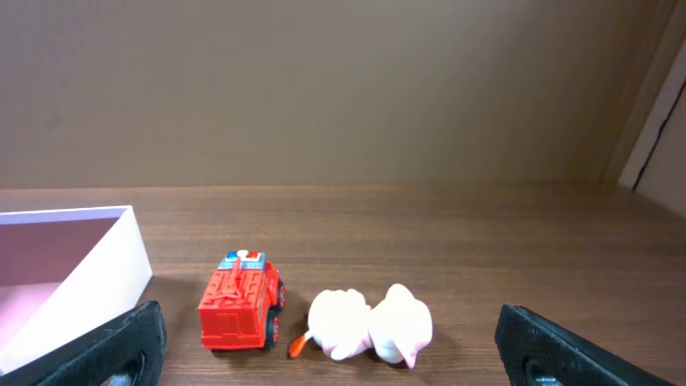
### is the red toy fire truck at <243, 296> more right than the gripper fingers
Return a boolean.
False

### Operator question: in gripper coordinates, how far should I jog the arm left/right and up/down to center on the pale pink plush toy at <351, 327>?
You'd move 0.8 centimetres to the right and 15.2 centimetres down.

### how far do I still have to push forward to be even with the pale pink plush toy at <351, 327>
14.5 centimetres along the approach axis.

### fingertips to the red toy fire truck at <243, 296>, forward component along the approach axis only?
About 14.5 centimetres.

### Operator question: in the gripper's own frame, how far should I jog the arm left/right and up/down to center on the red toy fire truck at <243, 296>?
To center the red toy fire truck at <243, 296> on the tool axis, the gripper moves 7.8 centimetres to the left and 12.0 centimetres down.

